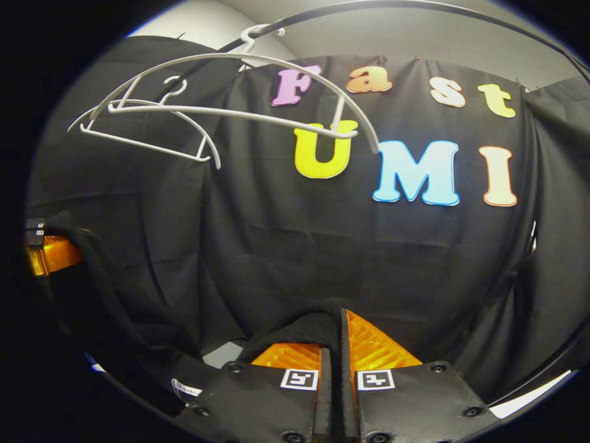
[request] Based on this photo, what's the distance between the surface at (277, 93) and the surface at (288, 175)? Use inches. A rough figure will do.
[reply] roughly 23 inches
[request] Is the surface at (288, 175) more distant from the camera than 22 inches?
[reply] yes
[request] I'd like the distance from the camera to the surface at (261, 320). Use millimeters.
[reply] It's about 1035 millimeters away.
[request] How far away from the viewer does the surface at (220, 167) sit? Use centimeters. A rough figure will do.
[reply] Roughly 109 centimeters.
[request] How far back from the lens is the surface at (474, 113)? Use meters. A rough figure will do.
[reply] Approximately 0.56 meters.
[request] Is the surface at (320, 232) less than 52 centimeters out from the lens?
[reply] no
